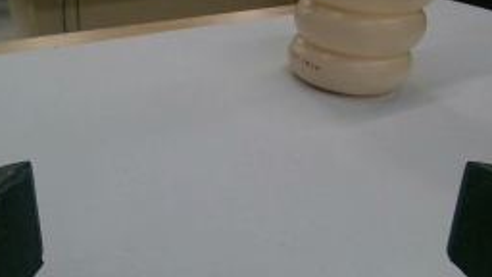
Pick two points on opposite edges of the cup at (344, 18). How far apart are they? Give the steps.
Actual size: about 9.8 cm
Opposite edges: (294, 11), (423, 30)
Apparent size = sqrt((423 - 294)^2 + (30 - 11)^2) = 130 px
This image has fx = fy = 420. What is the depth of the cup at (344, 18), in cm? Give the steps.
Depth = focal length * actual size / apparent size = 420 * 9.8 / 130 = 31.7 cm
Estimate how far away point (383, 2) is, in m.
0.288
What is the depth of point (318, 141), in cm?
27.5
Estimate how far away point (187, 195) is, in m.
0.222
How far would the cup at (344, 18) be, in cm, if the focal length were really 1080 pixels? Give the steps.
Depth = focal length * actual size / apparent size = 1080 * 9.8 / 130 = 81.4 cm
